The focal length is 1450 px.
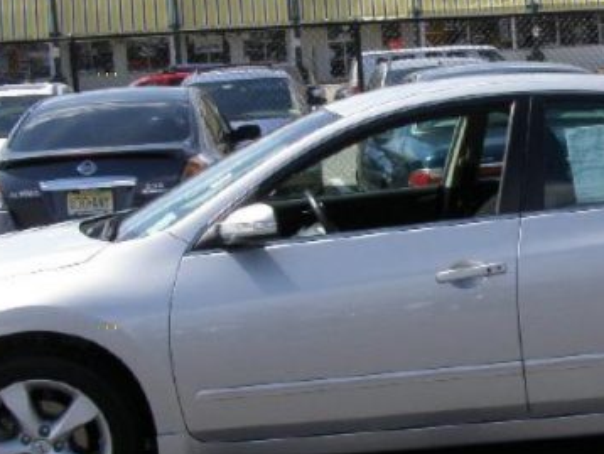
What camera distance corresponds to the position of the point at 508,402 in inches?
207

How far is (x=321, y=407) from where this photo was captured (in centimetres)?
523

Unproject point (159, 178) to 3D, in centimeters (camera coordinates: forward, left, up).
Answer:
(931, 90, 31)

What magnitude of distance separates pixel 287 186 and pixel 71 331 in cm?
97

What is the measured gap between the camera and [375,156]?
223 inches

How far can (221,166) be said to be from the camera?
605cm

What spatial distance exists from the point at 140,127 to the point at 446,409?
546 cm

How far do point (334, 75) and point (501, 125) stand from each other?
39.8 metres

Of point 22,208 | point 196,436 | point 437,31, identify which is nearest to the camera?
point 196,436

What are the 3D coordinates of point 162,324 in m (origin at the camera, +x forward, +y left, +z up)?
(5.18, 0.49, -0.35)

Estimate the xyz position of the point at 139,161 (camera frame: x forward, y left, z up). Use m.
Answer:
(9.34, 1.03, 0.42)

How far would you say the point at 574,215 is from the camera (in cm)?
535

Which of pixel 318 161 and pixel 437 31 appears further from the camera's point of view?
pixel 437 31

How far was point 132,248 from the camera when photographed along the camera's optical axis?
5.36m

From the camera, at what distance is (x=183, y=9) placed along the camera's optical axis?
47180 mm

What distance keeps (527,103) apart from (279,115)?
10.6m

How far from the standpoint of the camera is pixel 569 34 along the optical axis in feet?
110

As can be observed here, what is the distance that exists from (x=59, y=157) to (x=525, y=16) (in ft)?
37.7

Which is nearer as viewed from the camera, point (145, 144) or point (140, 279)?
point (140, 279)

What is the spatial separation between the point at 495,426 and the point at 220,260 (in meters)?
1.17

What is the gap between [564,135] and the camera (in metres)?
5.48

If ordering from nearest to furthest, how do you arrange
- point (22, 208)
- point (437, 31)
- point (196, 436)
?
1. point (196, 436)
2. point (22, 208)
3. point (437, 31)

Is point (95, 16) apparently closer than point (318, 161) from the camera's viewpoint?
No
